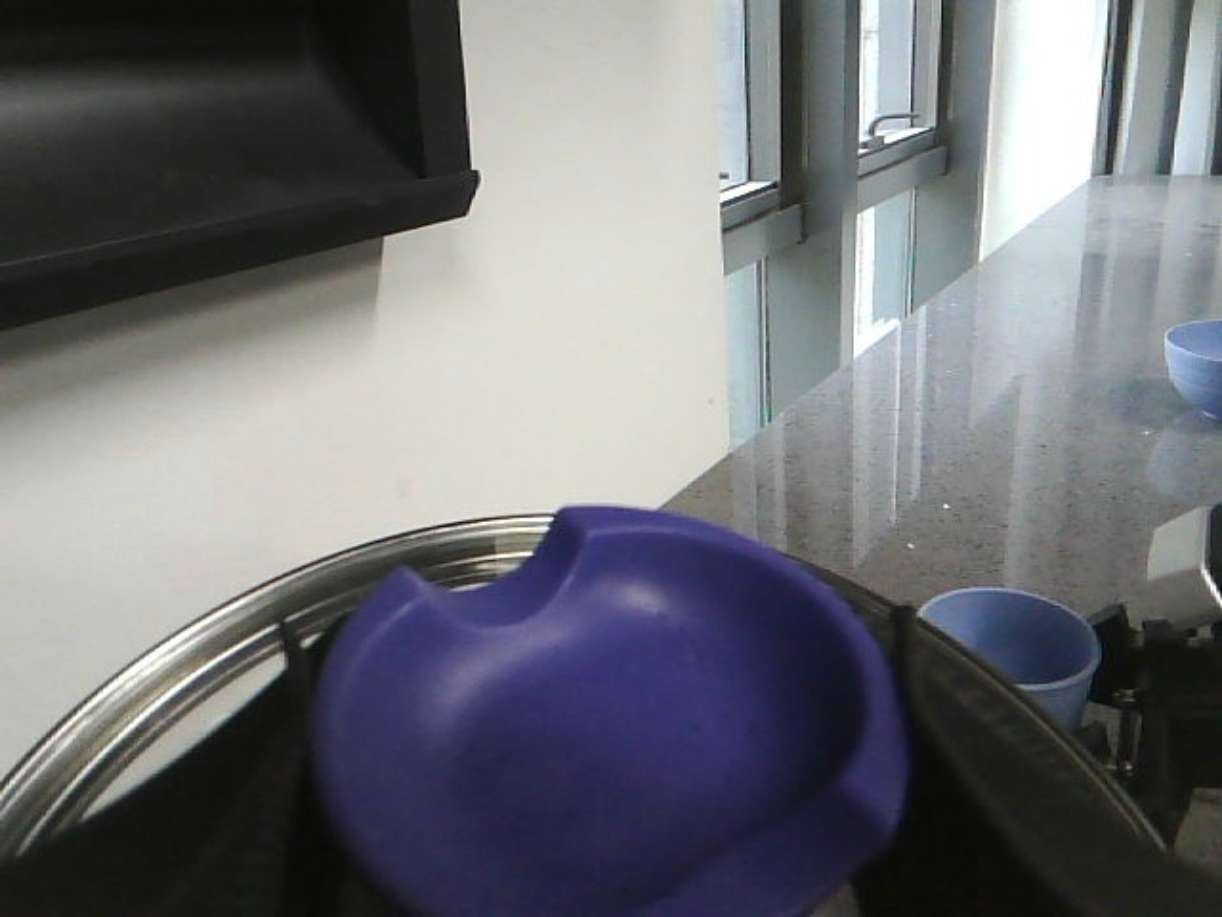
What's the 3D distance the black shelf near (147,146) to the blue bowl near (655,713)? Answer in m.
0.373

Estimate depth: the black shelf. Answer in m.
0.379

